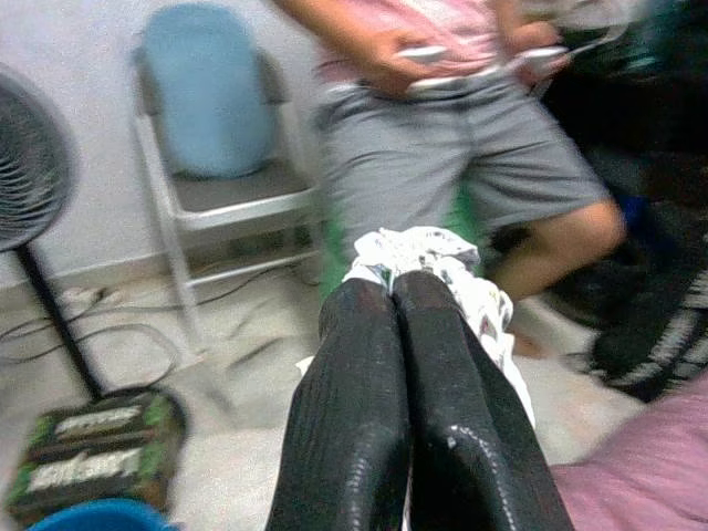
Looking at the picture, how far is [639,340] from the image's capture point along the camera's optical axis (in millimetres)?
989

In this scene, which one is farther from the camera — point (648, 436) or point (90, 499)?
point (90, 499)

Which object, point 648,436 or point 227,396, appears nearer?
point 648,436

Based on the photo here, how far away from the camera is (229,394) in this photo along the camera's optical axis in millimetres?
1065

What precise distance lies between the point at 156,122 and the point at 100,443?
799 millimetres

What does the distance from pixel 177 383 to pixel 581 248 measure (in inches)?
37.47

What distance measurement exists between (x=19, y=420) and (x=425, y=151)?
1057 mm

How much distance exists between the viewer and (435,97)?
76.8 cm

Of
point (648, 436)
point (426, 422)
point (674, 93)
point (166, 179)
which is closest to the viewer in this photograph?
point (426, 422)

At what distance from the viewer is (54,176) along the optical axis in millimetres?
606

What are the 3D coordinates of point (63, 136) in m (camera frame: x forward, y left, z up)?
(0.600, 0.390, 0.169)

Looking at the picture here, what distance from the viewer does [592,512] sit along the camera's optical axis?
0.40 meters

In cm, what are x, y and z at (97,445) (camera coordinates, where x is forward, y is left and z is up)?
(80.9, 46.4, -33.0)

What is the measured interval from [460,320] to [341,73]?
2.712 ft

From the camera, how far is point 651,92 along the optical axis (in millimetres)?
979

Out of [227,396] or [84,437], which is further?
[227,396]

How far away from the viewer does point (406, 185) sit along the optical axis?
2.391ft

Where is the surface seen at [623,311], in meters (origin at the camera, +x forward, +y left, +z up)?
(1.063, -0.638, -0.116)

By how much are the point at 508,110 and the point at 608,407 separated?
0.69m

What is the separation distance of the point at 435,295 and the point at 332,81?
0.83 metres

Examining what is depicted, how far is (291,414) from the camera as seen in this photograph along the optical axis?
6.4cm

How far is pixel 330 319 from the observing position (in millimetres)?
82

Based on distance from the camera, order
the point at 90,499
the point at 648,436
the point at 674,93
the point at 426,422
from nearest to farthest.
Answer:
the point at 426,422
the point at 648,436
the point at 90,499
the point at 674,93
